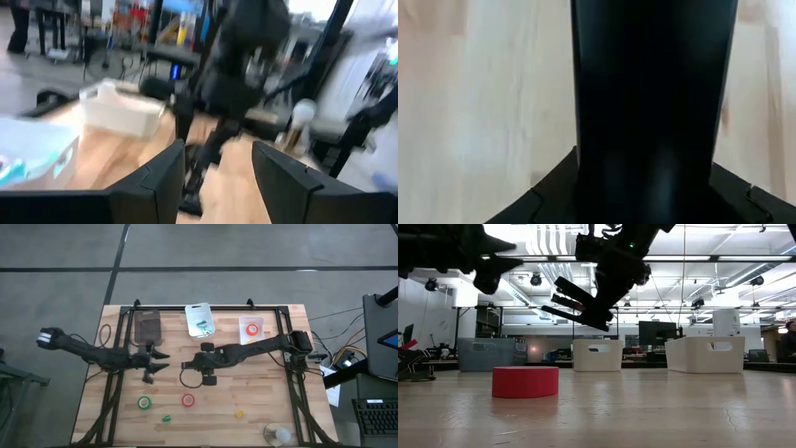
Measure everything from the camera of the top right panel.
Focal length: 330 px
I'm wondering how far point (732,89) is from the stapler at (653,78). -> 19.2 cm
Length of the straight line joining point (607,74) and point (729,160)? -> 19.1 cm
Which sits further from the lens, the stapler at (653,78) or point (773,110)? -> point (773,110)
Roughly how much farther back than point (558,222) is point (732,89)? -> 16.9 cm
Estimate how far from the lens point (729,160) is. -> 22.4 cm
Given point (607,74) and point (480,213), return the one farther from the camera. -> point (480,213)
